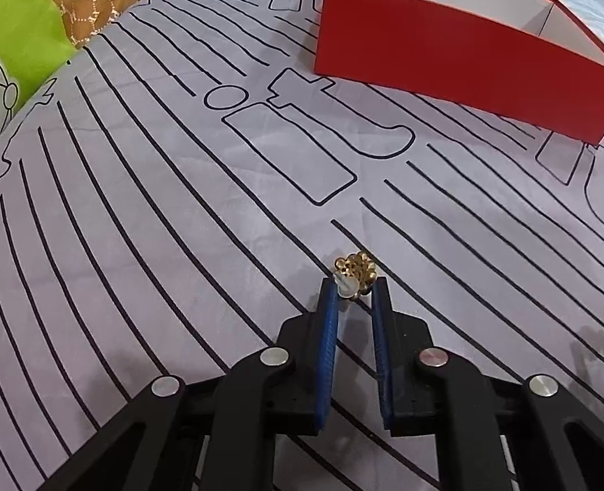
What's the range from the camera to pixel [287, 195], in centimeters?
Measured from the camera, pixel [287, 195] is 16.0 centimeters away.
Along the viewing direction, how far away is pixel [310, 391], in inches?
The camera is separated from pixel [310, 391] by 3.1 inches.
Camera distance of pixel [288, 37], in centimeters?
From the lens, pixel [288, 37] is about 23.7 centimeters away.
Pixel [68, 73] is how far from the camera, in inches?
The camera is separated from pixel [68, 73] by 7.9 inches.
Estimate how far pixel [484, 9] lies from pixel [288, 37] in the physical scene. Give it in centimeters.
distance from pixel [288, 37] to pixel [484, 9] is roughly 22.2 centimeters
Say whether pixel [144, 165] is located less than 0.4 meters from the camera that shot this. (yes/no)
yes
